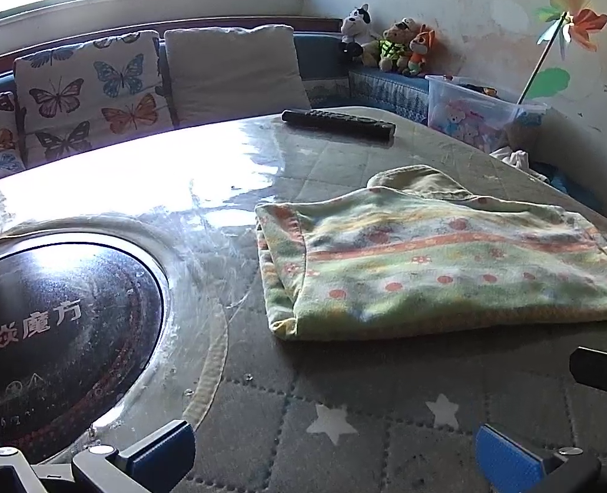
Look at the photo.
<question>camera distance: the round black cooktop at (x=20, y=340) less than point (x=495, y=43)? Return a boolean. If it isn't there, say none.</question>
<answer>true</answer>
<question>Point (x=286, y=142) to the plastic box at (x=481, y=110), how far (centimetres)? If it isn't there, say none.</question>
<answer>roughly 119.1 cm</answer>
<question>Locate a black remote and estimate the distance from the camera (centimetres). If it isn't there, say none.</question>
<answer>(x=338, y=123), 62.2 cm</answer>
